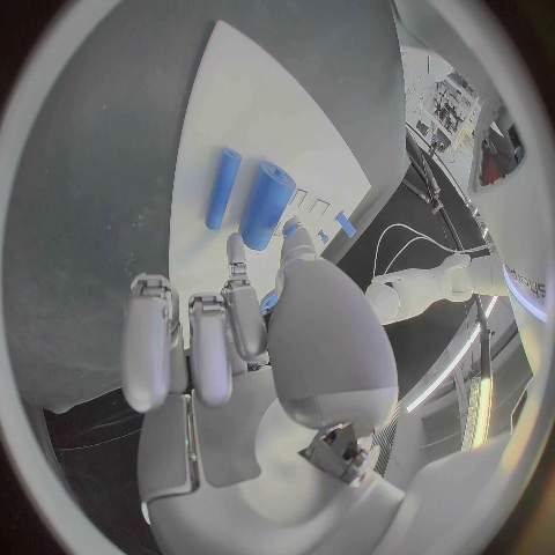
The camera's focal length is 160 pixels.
Question: Ranking the point at (186, 268) and the point at (331, 174) by distance from the camera, which comes out farther?
Answer: the point at (331, 174)

Question: Looking at this photo, is the point at (266, 186) or the point at (401, 243) farther from where the picture was taken?
Answer: the point at (401, 243)

Question: The point at (372, 123): how much farther than the point at (260, 116) in millimetres?
Answer: roughly 67 millimetres

Question: More than 200 millimetres between the camera and the point at (246, 162)?
Answer: no

Question: Any idea how far the point at (401, 243) is from the point at (331, 174) in millimetres?
Answer: roughly 647 millimetres

